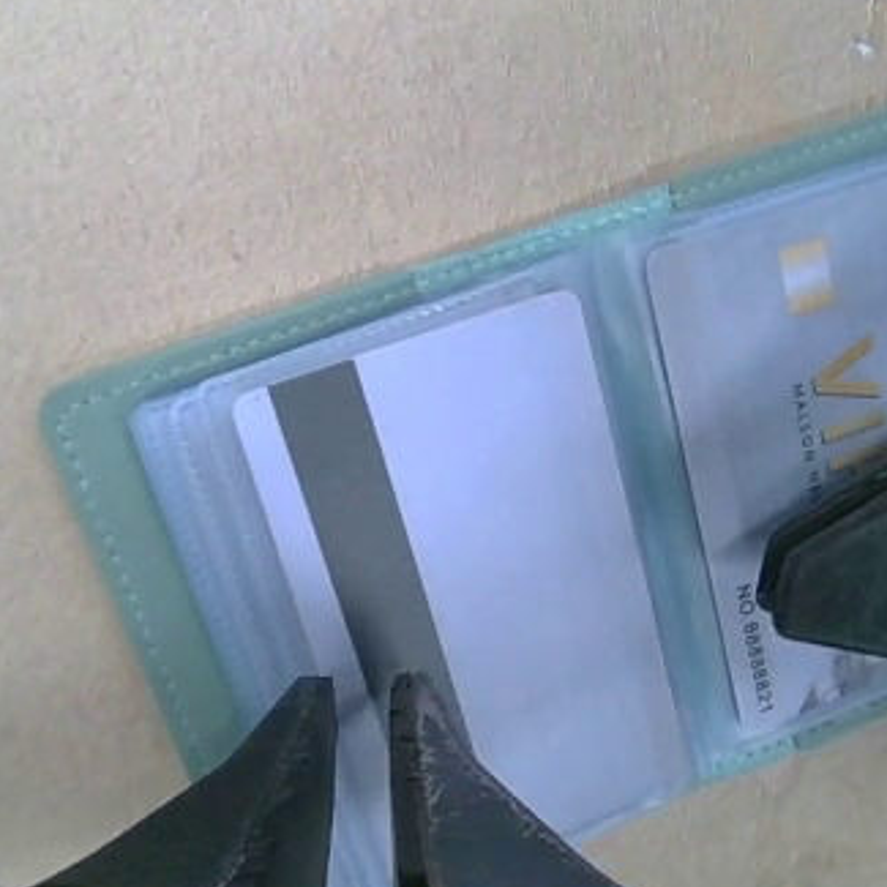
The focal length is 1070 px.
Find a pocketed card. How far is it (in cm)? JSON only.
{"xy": [440, 487], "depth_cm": 16.8}
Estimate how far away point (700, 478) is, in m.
0.182
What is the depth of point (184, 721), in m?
0.167
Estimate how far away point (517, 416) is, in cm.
17.0
